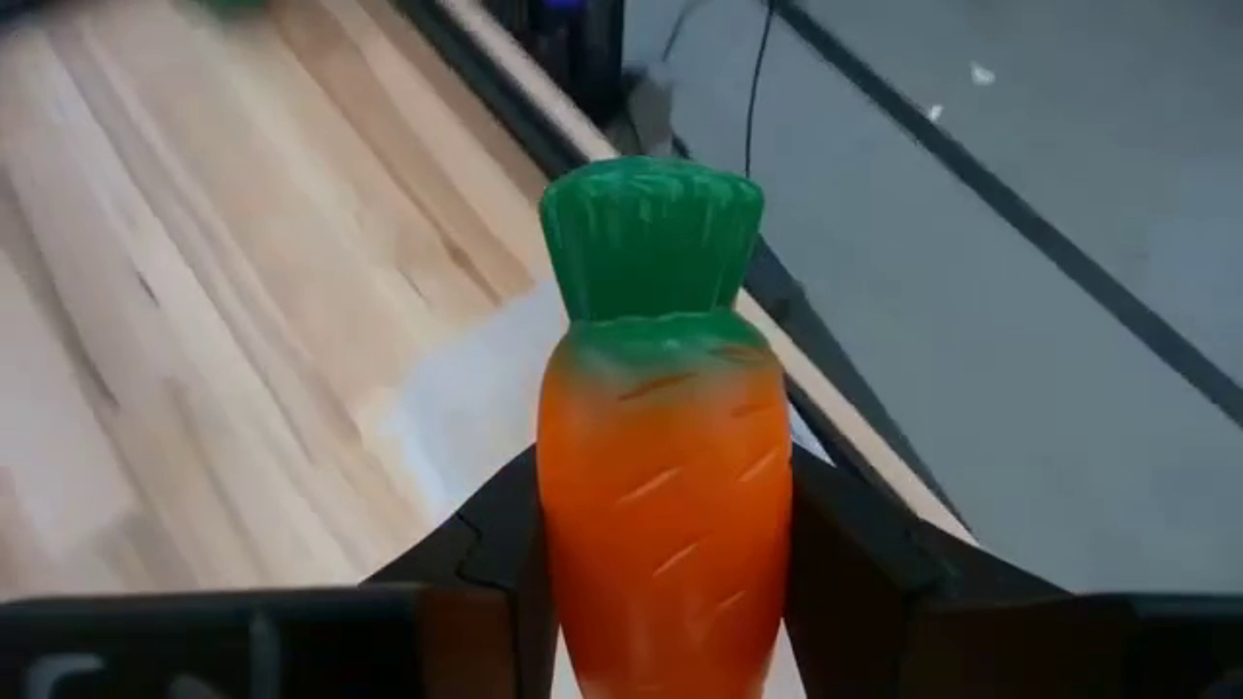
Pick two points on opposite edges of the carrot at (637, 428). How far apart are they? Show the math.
Actual size ≈ 3.3 cm
Edge pixels: (538, 428), (787, 428)
Size in the image = 787 - 538 = 249 px
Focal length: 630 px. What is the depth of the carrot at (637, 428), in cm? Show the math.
Distance = focal length × actual size / size in the image = 630 × 3.3 / 249 = 8.3 cm
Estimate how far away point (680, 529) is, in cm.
7.8
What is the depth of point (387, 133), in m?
0.364
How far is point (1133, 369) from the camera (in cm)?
124.9
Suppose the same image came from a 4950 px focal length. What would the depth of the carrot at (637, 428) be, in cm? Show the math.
Distance = focal length × actual size / size in the image = 4950 × 3.3 / 249 = 65.6 cm
